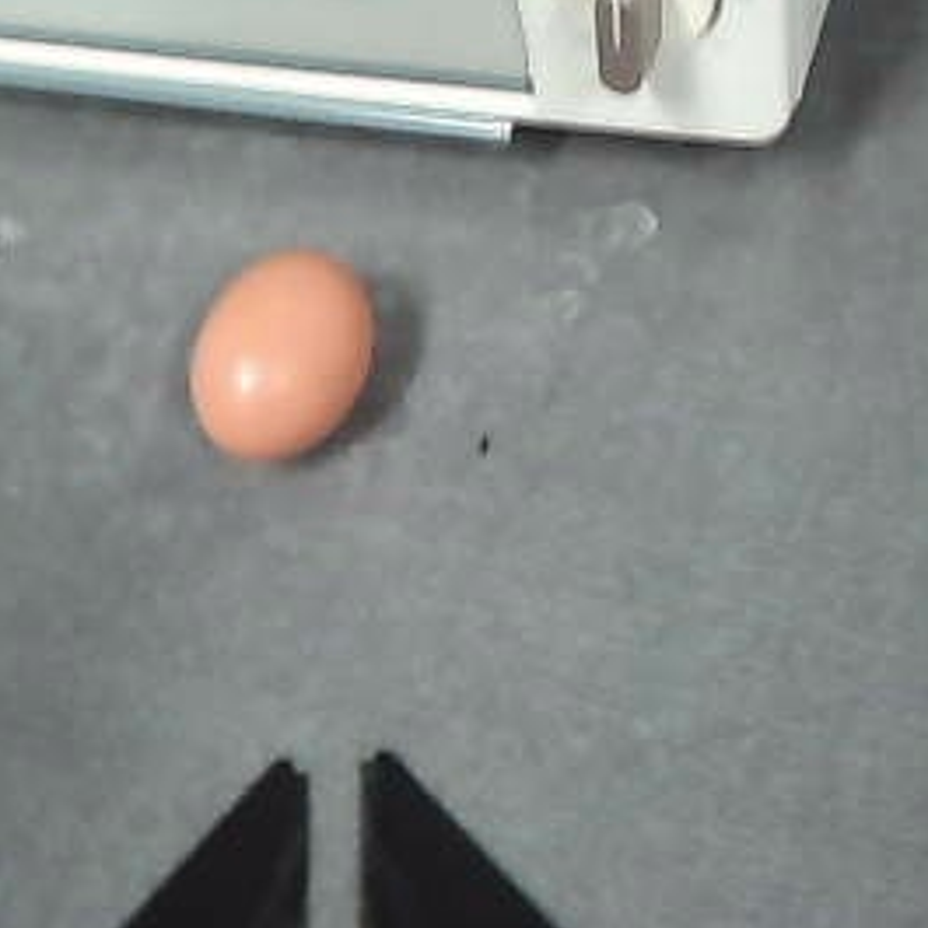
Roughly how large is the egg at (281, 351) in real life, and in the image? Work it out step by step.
Real size ≈ 5.3 cm
Opposite edges: (281, 253), (281, 456)
Size in the image = 456 - 253 = 203 px
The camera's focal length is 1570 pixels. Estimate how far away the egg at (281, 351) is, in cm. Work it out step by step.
Depth = focal length × real size / size in the image = 1570 × 5.3 / 203 = 41.0 cm
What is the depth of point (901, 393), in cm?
37.6
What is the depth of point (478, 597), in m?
0.38
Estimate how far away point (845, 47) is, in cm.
43.5
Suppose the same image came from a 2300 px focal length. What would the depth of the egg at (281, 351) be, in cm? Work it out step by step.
Depth = focal length × real size / size in the image = 2300 × 5.3 / 203 = 60.0 cm
